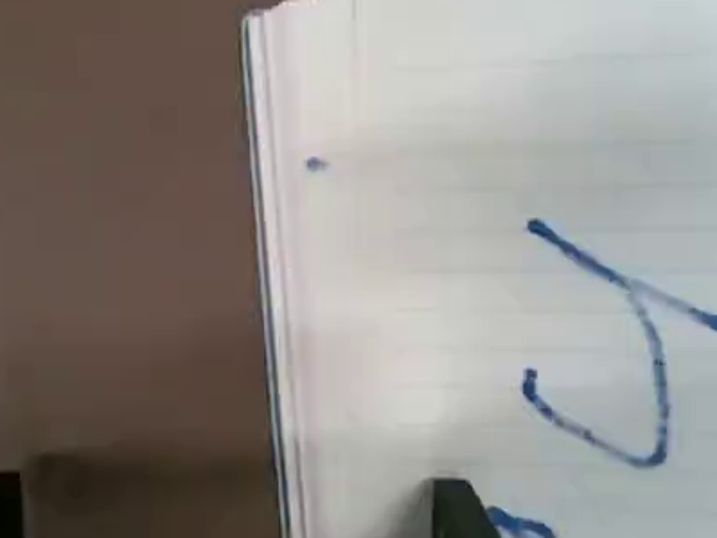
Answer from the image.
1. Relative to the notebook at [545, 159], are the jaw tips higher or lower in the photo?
In the photo, the jaw tips appear lower than the notebook at [545, 159].
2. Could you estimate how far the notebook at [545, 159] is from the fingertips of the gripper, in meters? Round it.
The notebook at [545, 159] is 0.10m away.
